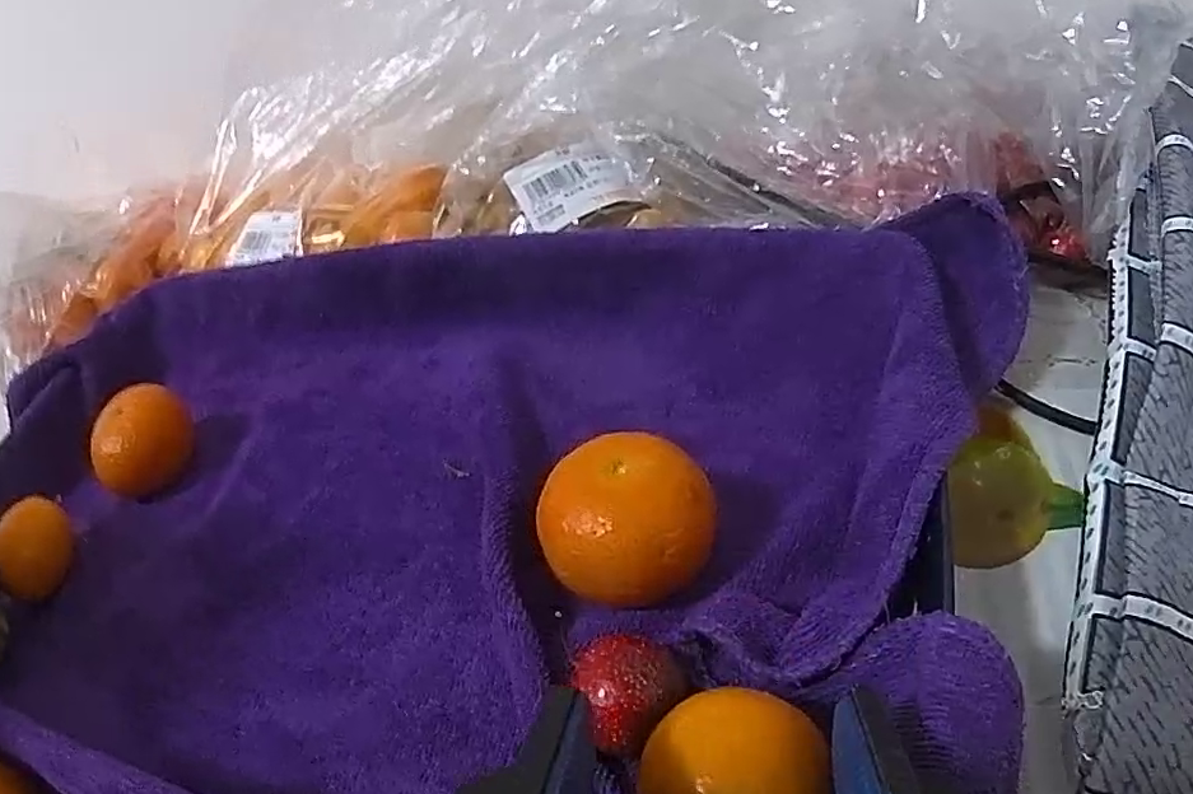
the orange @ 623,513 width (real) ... 0.040 m
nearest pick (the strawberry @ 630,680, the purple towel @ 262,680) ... the strawberry
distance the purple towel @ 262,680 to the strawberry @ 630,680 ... 0.101 m
